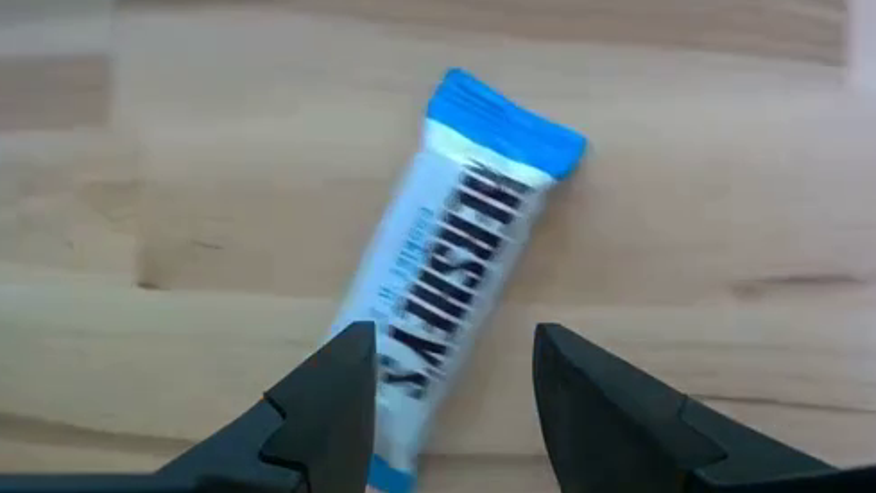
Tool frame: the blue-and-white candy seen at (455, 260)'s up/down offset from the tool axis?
Up by 1.2 centimetres.
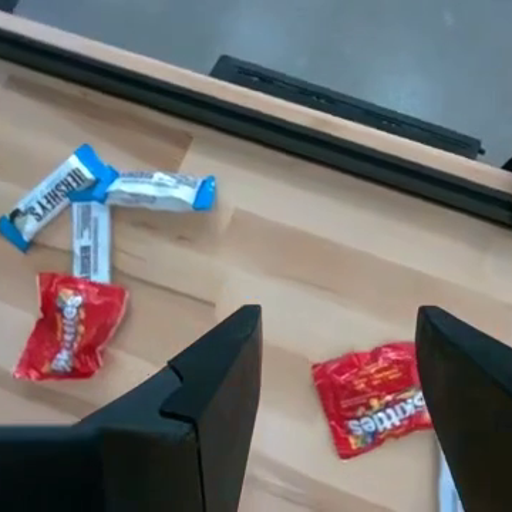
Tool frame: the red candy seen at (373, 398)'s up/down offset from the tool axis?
Down by 14.6 centimetres.
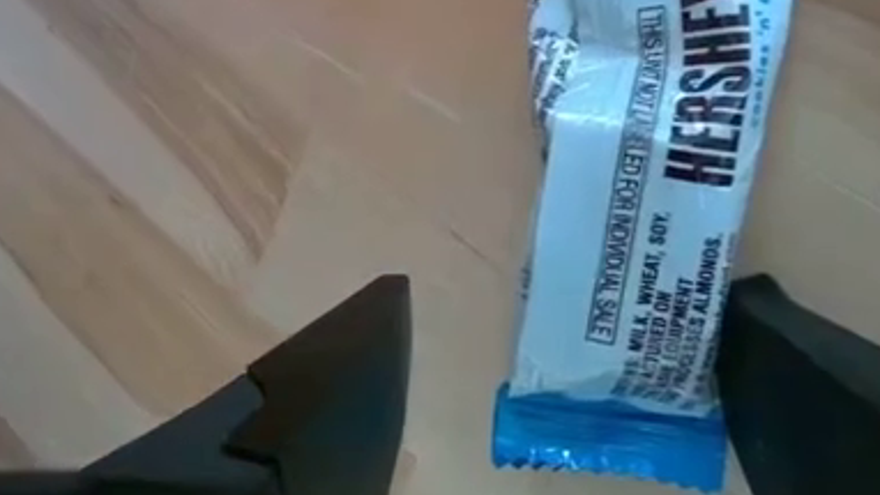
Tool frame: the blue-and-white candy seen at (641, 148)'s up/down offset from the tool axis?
Up by 3.0 centimetres.
